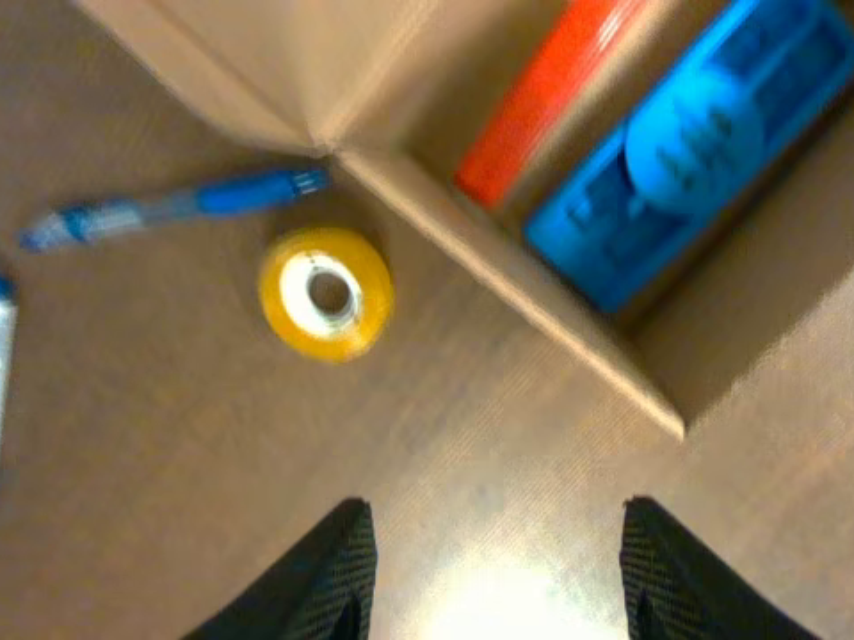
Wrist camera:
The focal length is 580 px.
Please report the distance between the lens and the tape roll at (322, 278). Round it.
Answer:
0.27 metres.
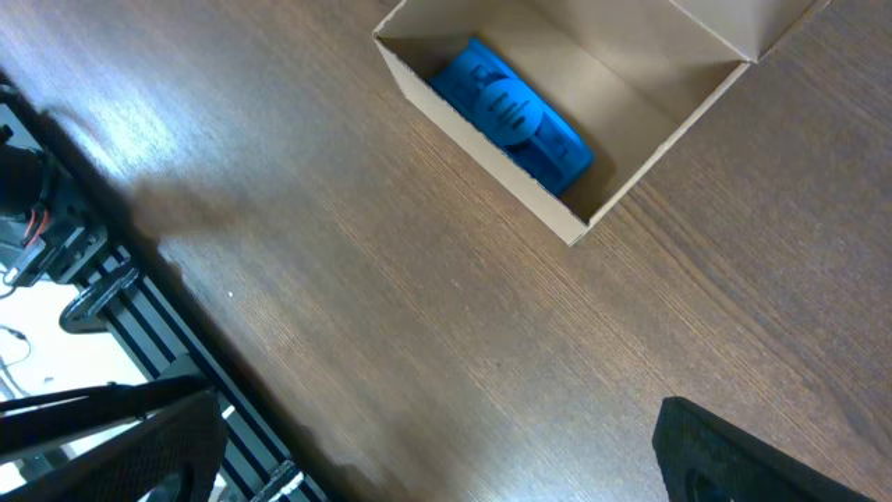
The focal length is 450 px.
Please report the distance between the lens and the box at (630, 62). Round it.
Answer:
0.35 metres.
